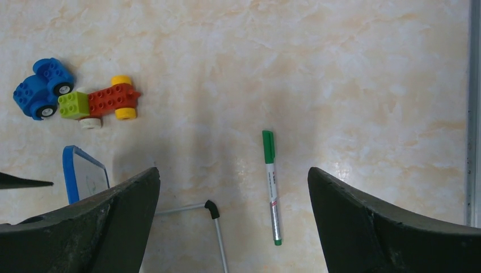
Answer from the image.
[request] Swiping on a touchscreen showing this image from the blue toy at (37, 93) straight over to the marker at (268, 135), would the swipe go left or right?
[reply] Right
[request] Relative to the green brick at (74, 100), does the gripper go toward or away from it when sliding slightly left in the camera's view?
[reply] Toward
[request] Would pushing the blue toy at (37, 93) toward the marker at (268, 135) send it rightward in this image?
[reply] Yes
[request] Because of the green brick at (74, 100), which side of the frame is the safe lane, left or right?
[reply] Right
